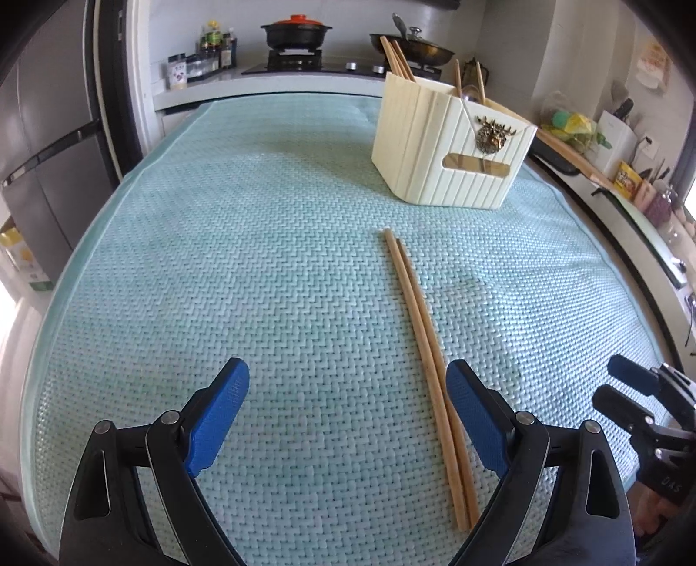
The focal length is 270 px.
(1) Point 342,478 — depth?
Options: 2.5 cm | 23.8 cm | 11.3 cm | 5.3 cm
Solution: 11.3 cm
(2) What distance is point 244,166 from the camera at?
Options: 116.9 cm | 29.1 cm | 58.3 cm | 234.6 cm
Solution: 29.1 cm
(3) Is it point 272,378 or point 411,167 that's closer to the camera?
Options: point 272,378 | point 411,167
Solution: point 272,378
